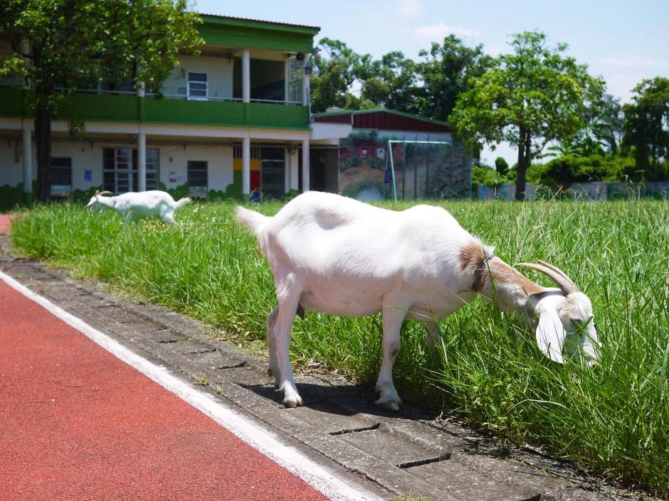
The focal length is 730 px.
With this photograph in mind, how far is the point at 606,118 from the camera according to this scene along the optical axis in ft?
212

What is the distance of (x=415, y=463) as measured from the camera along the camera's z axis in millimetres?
3755

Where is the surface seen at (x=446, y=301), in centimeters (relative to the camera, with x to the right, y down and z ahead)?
(68, 31, 441)

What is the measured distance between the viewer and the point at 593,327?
3.97 metres

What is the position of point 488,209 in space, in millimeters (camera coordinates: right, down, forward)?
(1982, -531, 9381)

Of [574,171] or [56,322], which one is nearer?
[56,322]

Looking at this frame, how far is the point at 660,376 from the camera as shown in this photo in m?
3.39

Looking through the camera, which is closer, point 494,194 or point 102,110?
point 494,194

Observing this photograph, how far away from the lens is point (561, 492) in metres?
3.36

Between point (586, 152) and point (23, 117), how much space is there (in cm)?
3288

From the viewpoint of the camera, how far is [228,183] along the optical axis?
32.7m

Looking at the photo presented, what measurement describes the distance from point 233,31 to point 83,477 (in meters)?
28.1

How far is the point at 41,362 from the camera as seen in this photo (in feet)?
19.6

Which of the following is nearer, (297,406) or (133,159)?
(297,406)

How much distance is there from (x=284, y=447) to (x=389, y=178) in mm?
33135

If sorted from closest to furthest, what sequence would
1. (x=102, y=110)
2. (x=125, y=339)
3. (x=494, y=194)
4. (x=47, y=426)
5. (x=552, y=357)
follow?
(x=552, y=357)
(x=47, y=426)
(x=125, y=339)
(x=494, y=194)
(x=102, y=110)

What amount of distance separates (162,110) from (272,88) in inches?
298

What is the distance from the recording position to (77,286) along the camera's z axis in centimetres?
977

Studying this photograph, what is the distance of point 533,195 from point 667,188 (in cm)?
202

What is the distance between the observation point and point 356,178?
120ft

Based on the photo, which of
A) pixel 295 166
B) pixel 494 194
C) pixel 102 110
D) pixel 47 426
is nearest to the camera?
pixel 47 426

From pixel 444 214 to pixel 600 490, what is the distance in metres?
1.88

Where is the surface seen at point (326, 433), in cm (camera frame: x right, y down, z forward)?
(-5, 105, 422)
